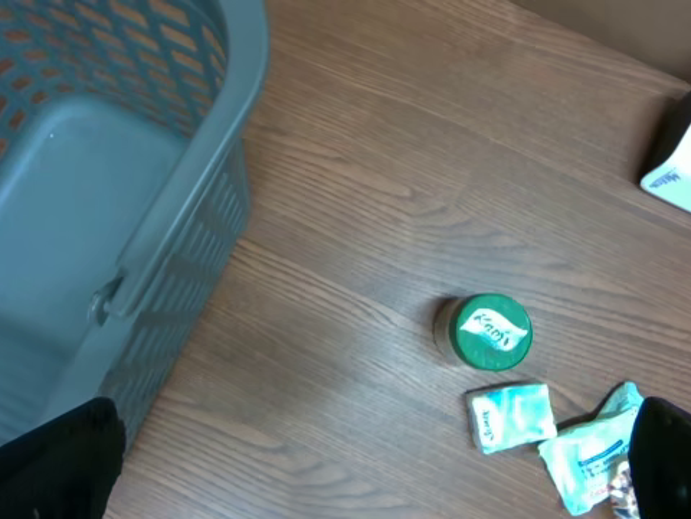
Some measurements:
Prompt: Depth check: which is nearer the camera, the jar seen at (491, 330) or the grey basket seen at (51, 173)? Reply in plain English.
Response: Between the jar seen at (491, 330) and the grey basket seen at (51, 173), the lens is nearest to the jar.

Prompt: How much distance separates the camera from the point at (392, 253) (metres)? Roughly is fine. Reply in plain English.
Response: The camera is separated from the point at (392, 253) by 0.48 m.

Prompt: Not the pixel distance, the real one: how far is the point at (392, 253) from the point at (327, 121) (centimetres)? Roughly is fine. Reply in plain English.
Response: The vector from the point at (392, 253) to the point at (327, 121) has a length of 16 cm.

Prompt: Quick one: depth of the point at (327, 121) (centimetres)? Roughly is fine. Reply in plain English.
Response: Along the camera's viewing axis, the point at (327, 121) is 50 cm out.

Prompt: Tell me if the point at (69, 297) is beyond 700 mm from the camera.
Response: no

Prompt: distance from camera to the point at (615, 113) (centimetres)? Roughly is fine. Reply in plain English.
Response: The camera sees the point at (615, 113) at a depth of 51 cm.

